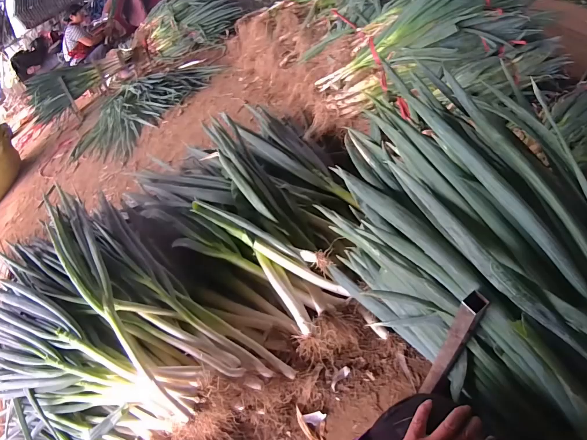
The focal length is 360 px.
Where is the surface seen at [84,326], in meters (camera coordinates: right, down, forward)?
(-0.548, 0.268, 0.779)

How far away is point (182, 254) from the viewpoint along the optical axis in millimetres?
965

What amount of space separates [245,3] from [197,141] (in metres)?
2.601

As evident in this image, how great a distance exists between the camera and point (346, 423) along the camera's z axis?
734 mm

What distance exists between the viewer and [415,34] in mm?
1137

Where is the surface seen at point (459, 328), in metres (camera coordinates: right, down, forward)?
(0.205, 0.135, 0.394)

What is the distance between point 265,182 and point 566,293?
0.835 metres

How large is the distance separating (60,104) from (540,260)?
3661mm

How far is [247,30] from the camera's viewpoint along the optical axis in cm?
226.6

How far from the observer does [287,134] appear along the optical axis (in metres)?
1.371

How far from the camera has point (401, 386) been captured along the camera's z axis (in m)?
0.757

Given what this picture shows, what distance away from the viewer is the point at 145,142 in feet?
6.378

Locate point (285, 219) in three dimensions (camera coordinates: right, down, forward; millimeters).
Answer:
(-21, 0, 956)

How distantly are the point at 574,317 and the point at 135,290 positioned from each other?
34.49 inches

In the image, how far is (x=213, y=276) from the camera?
952 millimetres

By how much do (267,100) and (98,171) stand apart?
3.589ft

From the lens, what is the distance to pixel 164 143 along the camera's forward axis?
1.892 metres

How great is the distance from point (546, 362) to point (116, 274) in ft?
2.990
